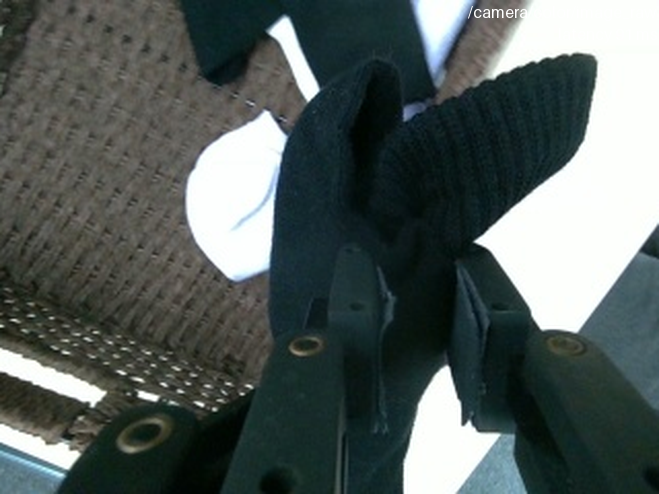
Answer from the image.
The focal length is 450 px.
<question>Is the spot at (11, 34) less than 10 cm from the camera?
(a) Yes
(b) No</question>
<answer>(b)</answer>
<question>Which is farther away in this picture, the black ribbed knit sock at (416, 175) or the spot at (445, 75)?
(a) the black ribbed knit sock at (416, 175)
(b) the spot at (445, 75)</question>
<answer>(b)</answer>
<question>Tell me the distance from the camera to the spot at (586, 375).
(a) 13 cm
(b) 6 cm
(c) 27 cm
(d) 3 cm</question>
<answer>(b)</answer>
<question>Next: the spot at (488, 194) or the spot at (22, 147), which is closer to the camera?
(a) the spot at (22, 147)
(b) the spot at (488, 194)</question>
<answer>(b)</answer>
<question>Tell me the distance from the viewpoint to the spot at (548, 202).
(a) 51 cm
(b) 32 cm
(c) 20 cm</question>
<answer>(b)</answer>
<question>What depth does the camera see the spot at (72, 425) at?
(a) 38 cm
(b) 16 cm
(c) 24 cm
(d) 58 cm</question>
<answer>(c)</answer>
